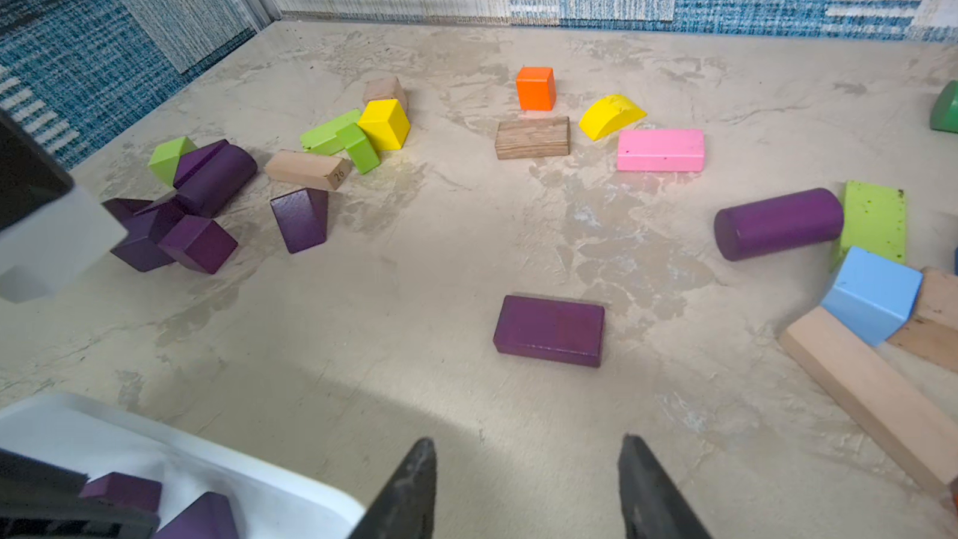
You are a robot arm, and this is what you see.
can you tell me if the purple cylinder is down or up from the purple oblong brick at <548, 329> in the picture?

up

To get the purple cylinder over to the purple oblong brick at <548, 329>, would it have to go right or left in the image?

left

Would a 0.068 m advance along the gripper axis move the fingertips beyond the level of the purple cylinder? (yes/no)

No

